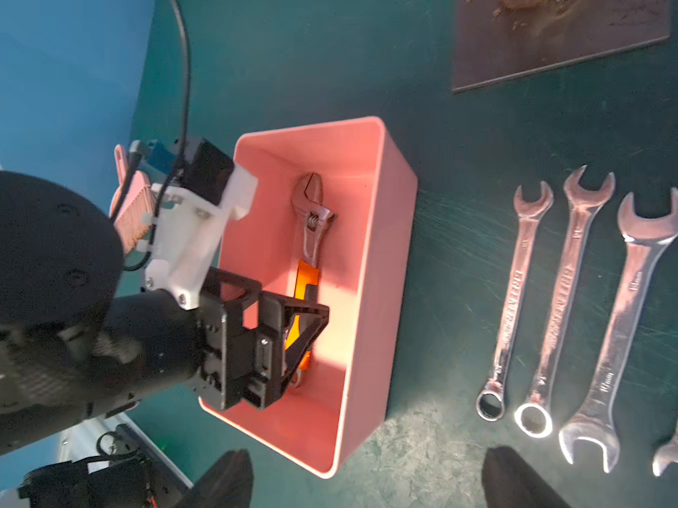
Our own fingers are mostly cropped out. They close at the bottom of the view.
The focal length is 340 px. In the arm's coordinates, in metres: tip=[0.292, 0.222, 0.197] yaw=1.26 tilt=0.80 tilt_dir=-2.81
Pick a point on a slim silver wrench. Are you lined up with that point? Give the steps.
Slim silver wrench: pixel (491, 402)
Going straight down, the gripper lands at: (493, 400)
Gap right in the image ~ -0.002 m
Gap up in the image ~ -0.002 m
Image right, in the arm's axes = (cos(yaw), sin(yaw)) = (cos(1.26), sin(1.26)) = (0.306, 0.952)
Image up, in the arm's axes = (-sin(yaw), cos(yaw)) = (-0.952, 0.306)
Move = gap right * image right + gap up * image up = -0.002 * (0.306, 0.952) + (-0.002) * (-0.952, 0.306) = (0.001, -0.003) m
Goal = tip + move = (0.292, 0.222) + (0.001, -0.003) = (0.293, 0.219) m
Distance to move = sqrt(0.001**2 + (-0.003)**2) = 0.003 m
Lined up (within 0.02 m)? 0.003 < 0.02, so yes
